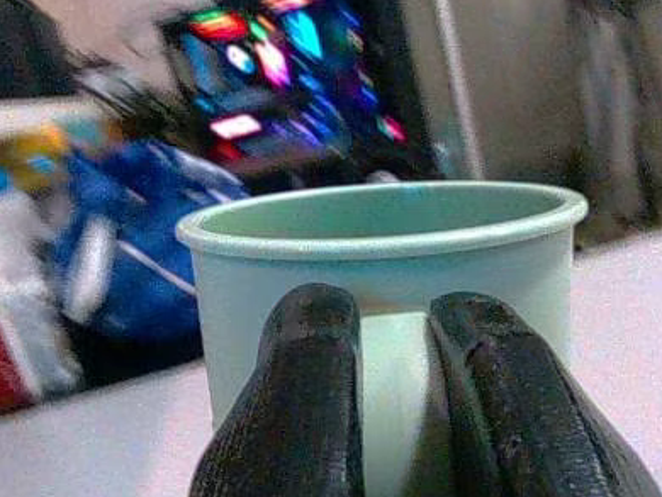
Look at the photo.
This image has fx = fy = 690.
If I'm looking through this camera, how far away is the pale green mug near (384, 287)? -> approx. 113 mm
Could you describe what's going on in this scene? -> A pair of black gripper fingers is positioned at the near side of a light green cup, on either side of what looks like its handle. Behind it is a pale surface, with a blurred blue and white bundle on the left. Further back, a dark panel shows bright patches of pink, blue and red.
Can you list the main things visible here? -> Green cup, black gripper fingers, white surface, colorful screen-like panel, blue item
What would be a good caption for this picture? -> Two dark gripper fingers reach toward a pale green cup in front of a blurry, colorful background.
